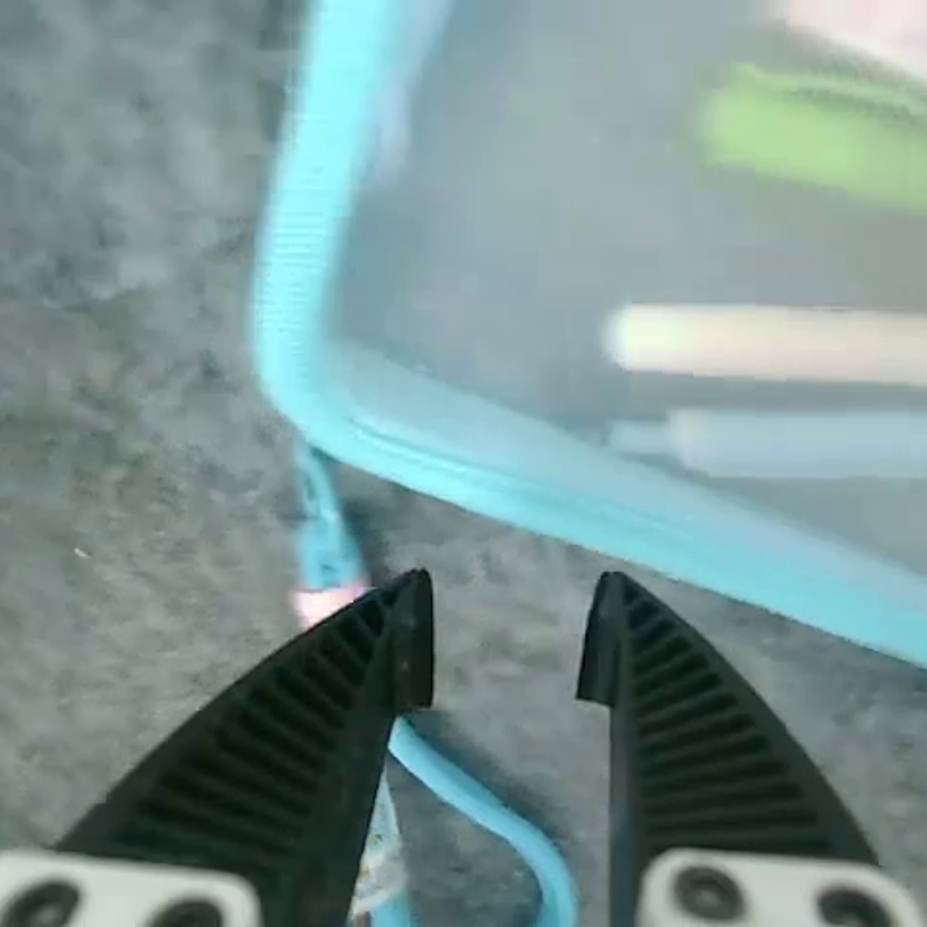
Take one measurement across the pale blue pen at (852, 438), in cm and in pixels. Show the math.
Physical size ≈ 1.3 cm
Endpoints: (852, 411), (852, 477)
Size in pixels = 477 - 411 = 66 px
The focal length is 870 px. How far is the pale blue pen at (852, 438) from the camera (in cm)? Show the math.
Depth = focal length * physical size / size in pixels = 870 * 1.3 / 66 = 17.1 cm
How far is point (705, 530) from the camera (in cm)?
17.1
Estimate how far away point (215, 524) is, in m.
0.171
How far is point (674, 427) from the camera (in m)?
0.163
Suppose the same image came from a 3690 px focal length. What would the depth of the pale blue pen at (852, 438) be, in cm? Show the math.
Depth = focal length * physical size / size in pixels = 3690 * 1.3 / 66 = 72.7 cm
